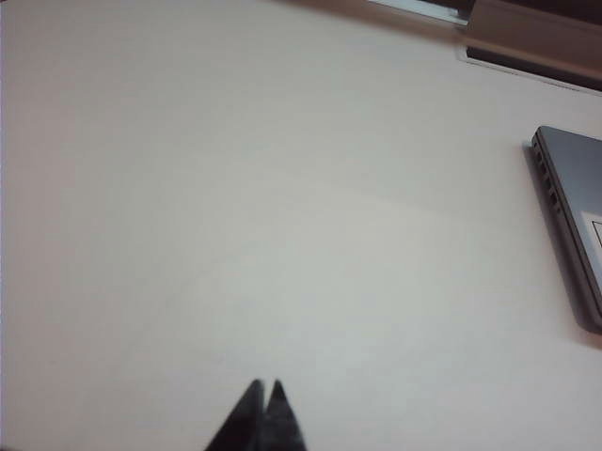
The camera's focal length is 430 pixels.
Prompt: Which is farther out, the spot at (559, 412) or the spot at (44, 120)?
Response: The spot at (44, 120) is further.

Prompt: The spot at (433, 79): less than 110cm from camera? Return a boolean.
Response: True

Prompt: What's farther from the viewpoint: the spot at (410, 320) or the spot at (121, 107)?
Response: It's the spot at (121, 107).

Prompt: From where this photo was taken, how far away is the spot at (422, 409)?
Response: The depth is 20.7cm.

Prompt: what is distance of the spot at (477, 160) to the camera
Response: Roughly 38.6cm.

